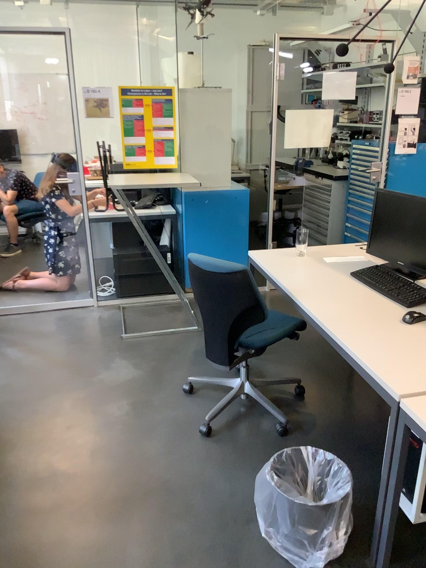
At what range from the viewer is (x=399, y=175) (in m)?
4.11

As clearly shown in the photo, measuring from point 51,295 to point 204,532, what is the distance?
2.90 metres

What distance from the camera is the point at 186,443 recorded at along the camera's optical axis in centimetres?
232

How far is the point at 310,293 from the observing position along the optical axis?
2.23 meters

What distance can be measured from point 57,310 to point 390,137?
3230 millimetres

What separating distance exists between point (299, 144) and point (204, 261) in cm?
231

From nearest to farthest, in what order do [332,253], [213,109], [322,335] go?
[322,335] → [332,253] → [213,109]

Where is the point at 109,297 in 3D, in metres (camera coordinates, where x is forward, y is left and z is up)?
(4.09, 0.89, -0.17)

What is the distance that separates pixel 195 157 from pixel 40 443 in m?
2.48

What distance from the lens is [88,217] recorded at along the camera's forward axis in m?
3.91

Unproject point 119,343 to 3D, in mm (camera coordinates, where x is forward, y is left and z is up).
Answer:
(3342, 652, -467)

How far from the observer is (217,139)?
3.83 metres

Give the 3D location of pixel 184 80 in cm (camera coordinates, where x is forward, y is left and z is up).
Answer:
(408, 24, 171)

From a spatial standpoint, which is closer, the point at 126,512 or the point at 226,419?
the point at 126,512

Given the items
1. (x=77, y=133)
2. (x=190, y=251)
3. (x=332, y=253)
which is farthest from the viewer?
(x=190, y=251)

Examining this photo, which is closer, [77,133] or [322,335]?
[322,335]

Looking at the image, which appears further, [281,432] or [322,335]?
[281,432]

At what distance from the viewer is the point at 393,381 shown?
1514 mm

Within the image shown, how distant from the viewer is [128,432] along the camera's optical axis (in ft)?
7.90

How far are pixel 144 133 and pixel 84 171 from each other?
54 cm

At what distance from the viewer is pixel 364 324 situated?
1.91 metres

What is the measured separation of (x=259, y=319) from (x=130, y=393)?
38.0 inches

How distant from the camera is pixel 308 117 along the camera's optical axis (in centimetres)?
396
